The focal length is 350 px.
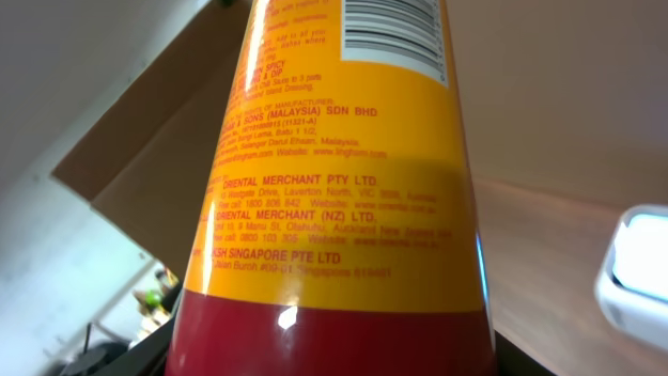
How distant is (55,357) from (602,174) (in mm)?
3297

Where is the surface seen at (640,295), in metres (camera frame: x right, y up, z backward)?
(0.313, -0.110, -0.354)

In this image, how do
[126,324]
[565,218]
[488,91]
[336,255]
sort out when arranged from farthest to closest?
1. [126,324]
2. [565,218]
3. [488,91]
4. [336,255]

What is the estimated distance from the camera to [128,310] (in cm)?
247.4

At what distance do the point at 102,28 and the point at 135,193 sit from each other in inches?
64.23

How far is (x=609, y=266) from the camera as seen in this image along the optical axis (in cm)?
39.2

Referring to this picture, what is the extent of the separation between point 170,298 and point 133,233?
121.8 centimetres

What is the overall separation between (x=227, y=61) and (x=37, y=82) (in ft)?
5.84

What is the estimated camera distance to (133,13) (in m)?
2.12

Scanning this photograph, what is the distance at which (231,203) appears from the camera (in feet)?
0.20

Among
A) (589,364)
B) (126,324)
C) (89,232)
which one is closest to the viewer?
(589,364)

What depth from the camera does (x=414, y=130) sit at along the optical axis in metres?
0.06

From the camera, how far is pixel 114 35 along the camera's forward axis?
2111 millimetres

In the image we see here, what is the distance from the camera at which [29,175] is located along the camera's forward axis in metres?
2.15

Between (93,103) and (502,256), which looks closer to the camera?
(502,256)

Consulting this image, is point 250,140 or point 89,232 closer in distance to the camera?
point 250,140

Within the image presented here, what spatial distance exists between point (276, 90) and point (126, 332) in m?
3.05

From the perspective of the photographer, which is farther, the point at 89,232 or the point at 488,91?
the point at 89,232

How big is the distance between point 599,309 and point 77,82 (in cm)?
267.0

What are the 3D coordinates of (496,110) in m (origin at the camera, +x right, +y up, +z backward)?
(0.254, 0.121, -0.541)

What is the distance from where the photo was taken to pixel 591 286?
0.46 metres

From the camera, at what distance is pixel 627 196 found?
464 millimetres

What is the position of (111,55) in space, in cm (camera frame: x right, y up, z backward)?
(-138.7, 83.0, -212.9)
